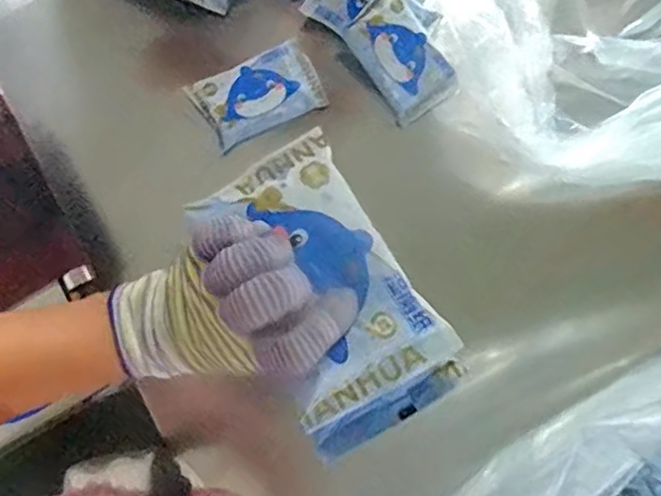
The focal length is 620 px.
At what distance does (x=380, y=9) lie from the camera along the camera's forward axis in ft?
2.132

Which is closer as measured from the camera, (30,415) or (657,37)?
(30,415)

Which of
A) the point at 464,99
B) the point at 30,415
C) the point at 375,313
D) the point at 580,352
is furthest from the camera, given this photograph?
the point at 580,352

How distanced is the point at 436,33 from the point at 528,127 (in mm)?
168

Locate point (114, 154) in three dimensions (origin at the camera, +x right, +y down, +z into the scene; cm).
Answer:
(-28.7, -12.6, 78.8)

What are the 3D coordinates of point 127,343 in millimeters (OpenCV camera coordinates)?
(-118, 54, 357)

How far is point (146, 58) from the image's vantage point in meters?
0.750

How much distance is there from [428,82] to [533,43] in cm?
12.6

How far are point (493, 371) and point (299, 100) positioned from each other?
405mm

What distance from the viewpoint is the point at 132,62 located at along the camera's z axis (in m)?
0.742

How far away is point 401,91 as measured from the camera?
664mm

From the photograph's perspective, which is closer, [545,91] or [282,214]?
[282,214]

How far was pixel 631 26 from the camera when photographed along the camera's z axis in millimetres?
707

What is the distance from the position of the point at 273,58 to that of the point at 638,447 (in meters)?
0.498

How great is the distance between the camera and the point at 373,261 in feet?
1.073

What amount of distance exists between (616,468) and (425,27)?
45.9cm

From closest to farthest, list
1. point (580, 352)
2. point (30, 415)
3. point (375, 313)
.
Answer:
1. point (375, 313)
2. point (30, 415)
3. point (580, 352)

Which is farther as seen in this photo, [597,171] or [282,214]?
[597,171]

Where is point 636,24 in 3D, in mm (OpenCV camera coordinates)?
(348, -259, 706)

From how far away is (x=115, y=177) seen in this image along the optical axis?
801 millimetres

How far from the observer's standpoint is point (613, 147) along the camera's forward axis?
0.610m

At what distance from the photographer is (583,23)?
697 millimetres

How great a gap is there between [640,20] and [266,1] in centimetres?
49.8
